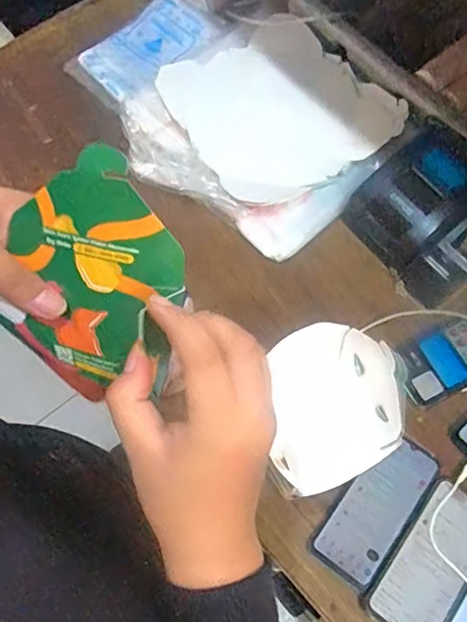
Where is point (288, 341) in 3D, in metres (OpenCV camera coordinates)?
(0.044, 0.025, 0.423)

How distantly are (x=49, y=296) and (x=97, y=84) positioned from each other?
0.549m

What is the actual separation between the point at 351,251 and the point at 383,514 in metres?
0.313

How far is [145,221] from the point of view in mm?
269

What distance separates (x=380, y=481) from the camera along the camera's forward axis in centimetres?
56.9

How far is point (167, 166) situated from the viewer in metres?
0.695

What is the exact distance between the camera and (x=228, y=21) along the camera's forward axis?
77.5 centimetres

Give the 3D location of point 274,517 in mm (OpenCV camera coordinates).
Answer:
(44, 224, 565)

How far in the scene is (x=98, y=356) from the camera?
30.1cm

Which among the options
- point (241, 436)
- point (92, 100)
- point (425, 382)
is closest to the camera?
point (241, 436)

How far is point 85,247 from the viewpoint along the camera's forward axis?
11.03 inches

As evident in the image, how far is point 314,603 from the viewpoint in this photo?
536 millimetres

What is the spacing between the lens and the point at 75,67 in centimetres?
75.1

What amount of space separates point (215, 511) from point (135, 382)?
7.4cm

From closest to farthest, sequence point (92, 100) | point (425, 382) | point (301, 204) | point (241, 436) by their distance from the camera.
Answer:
point (241, 436) < point (425, 382) < point (301, 204) < point (92, 100)

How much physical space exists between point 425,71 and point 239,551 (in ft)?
2.070

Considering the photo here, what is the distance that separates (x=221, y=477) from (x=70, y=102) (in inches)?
26.50

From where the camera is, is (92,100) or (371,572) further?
(92,100)

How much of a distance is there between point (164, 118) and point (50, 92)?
6.54 inches

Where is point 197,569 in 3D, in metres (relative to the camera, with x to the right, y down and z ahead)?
(-0.018, 0.130, 0.262)

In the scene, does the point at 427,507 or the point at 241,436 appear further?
the point at 427,507

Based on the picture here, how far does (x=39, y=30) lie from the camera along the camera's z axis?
2.625 feet
